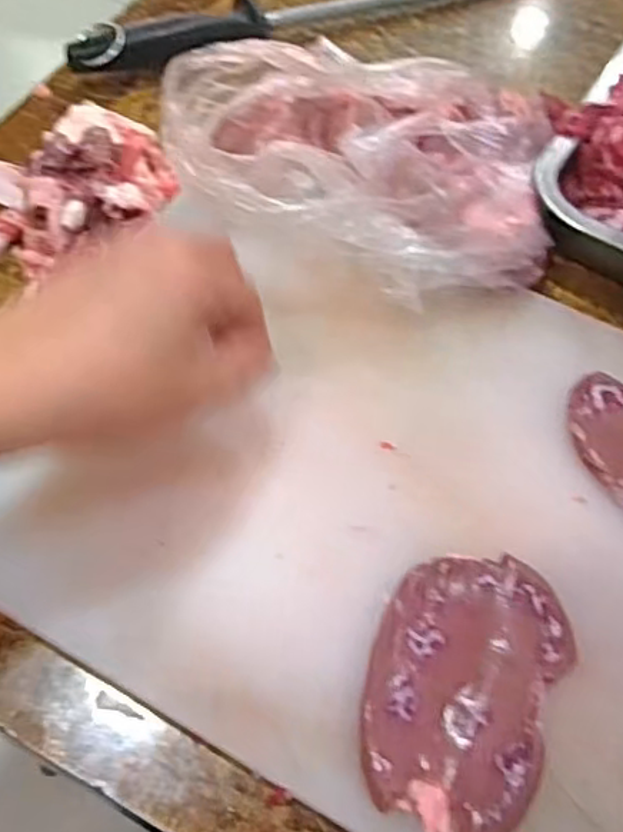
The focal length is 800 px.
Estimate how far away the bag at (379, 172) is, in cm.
44.7
